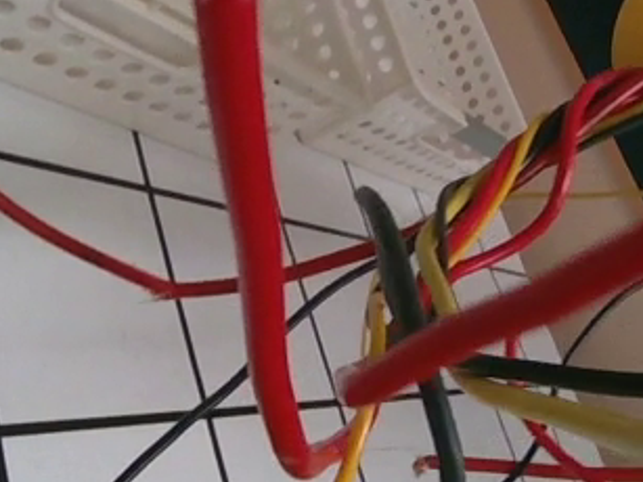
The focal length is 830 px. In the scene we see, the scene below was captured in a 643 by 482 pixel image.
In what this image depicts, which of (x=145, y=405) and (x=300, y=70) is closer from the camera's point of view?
(x=145, y=405)

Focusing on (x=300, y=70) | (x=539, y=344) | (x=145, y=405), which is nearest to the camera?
(x=145, y=405)

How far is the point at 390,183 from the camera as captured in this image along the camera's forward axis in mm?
587

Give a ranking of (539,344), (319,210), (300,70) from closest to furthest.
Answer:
1. (300,70)
2. (319,210)
3. (539,344)

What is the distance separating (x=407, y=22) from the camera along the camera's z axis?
692 mm

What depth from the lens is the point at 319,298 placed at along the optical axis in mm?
425

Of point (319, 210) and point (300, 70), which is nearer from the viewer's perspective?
point (300, 70)

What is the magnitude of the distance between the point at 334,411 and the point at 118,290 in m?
0.138

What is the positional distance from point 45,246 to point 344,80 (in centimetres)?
16.5

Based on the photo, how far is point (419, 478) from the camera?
1.453 ft

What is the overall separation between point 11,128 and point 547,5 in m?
0.680

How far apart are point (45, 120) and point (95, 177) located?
30 millimetres

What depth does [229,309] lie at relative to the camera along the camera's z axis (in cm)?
36.7

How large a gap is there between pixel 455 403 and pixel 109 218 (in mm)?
279

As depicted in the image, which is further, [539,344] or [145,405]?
[539,344]

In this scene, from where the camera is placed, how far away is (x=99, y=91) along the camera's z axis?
0.325m

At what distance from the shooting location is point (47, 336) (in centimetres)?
27.4

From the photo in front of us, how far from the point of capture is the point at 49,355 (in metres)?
0.272

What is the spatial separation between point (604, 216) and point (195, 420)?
0.588 metres

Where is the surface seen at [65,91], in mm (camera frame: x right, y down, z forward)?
(-101, -59, 319)

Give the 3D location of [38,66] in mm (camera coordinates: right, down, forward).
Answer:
(-105, -65, 300)

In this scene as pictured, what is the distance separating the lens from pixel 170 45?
11.87 inches

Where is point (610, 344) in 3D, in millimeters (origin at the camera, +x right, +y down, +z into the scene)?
(266, 96, 787)
